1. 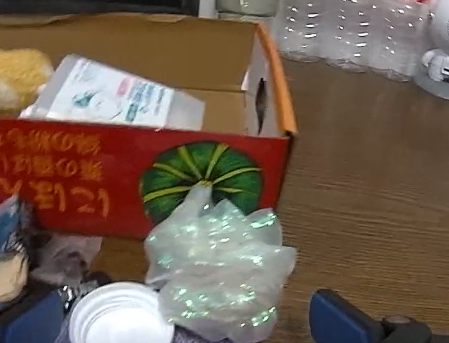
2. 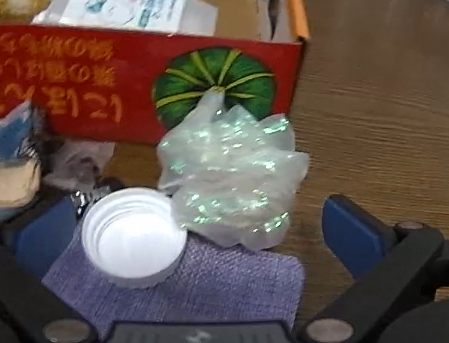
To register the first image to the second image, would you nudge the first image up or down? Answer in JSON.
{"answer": "up"}
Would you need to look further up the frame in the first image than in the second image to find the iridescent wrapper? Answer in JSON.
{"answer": "no"}
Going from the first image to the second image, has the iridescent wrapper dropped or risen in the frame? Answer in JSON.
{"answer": "risen"}
